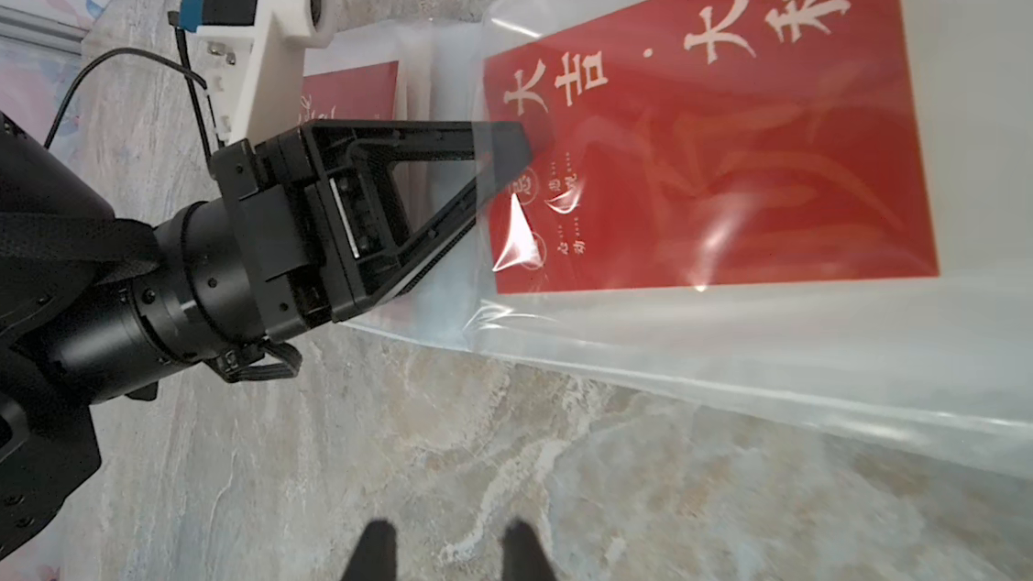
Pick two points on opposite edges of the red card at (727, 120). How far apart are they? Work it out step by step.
Actual size ≈ 12.3 cm
Endpoints: (534, 148), (912, 95)
Size in the image = √((912 - 534)² + (148 - 95)²) = 382 px
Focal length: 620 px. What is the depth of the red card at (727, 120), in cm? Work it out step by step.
Depth = focal length × actual size / size in the image = 620 × 12.3 / 382 = 20.0 cm
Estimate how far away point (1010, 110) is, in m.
0.161
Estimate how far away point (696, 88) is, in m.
0.209
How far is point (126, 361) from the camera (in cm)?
23.4
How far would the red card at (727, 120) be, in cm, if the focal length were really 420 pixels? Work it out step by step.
Depth = focal length × actual size / size in the image = 420 × 12.3 / 382 = 13.5 cm
